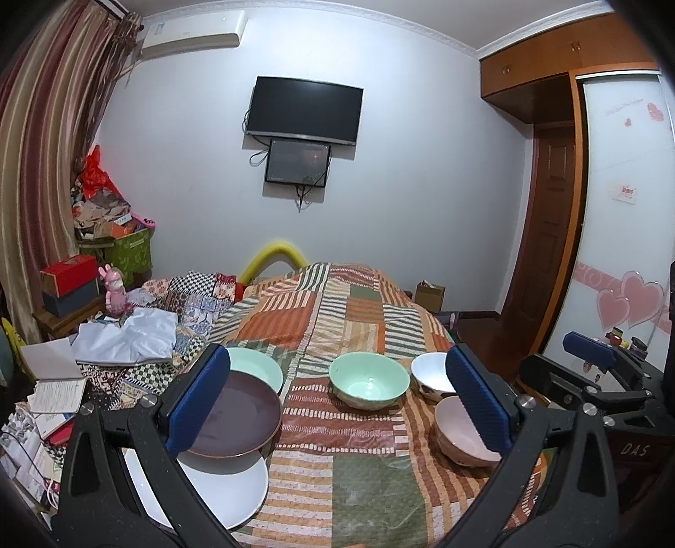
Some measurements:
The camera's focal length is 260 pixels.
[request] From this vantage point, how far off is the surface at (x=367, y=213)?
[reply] 1.77m
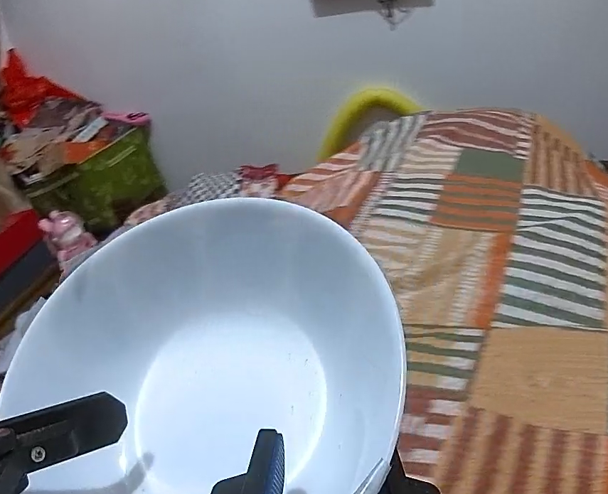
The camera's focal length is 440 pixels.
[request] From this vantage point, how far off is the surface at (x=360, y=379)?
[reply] 0.12m
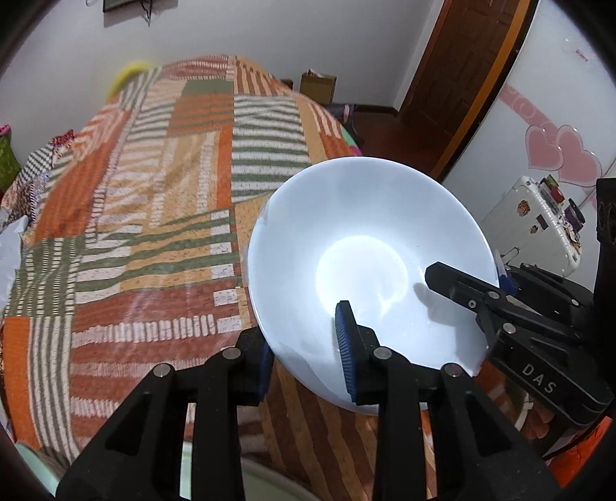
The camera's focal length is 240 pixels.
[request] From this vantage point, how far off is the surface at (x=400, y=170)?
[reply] 0.14m
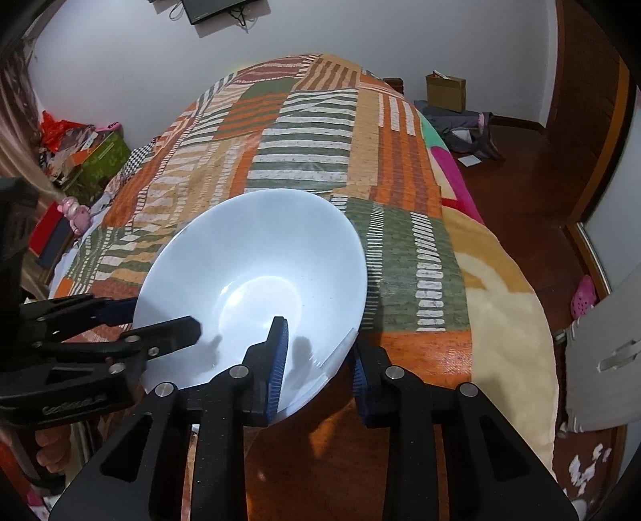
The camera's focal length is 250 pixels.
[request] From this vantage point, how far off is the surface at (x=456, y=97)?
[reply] 0.85m
